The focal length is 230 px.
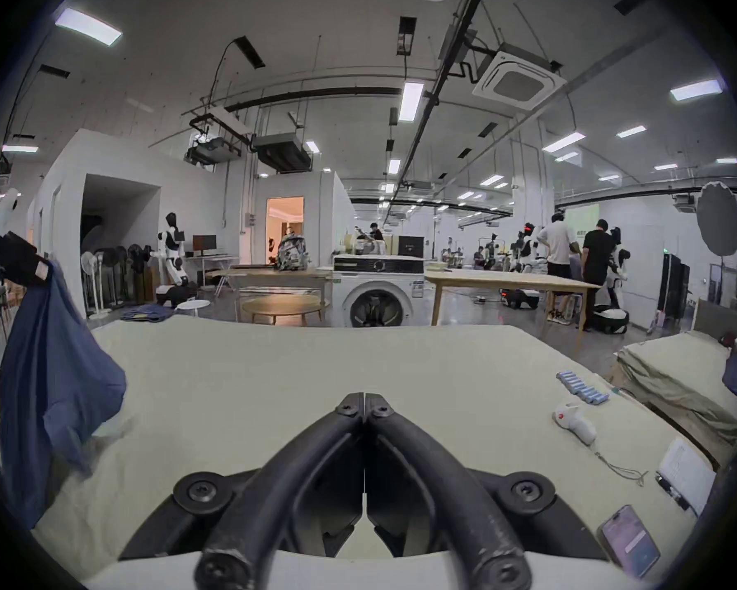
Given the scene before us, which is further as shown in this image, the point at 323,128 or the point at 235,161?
the point at 323,128

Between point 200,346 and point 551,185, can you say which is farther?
point 551,185

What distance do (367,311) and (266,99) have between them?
4317mm

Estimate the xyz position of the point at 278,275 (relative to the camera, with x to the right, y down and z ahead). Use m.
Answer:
(-0.616, -0.131, 1.531)

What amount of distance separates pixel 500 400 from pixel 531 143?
770.1cm

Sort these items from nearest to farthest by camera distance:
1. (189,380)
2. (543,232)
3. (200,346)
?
(189,380) → (200,346) → (543,232)

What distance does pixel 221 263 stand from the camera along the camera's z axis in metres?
5.131

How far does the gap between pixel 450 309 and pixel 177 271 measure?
15.317 ft

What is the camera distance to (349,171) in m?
8.359

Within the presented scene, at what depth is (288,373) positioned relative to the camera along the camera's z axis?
60.0 cm

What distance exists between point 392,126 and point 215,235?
6.450 meters

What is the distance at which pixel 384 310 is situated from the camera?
1.577 meters

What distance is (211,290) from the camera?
182.42 inches

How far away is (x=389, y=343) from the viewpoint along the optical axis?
84.9cm

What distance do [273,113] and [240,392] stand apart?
25.791 ft

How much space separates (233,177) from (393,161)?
4609mm

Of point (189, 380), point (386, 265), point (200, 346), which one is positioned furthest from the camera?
point (386, 265)

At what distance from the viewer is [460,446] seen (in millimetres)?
353

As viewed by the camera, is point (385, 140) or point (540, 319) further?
point (385, 140)

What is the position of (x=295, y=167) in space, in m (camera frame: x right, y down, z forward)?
(-1.984, -3.471, 5.591)

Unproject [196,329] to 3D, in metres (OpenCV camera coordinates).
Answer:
(-0.749, 0.151, 0.837)

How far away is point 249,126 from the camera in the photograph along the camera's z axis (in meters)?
4.588

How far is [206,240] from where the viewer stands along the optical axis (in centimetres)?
468.8
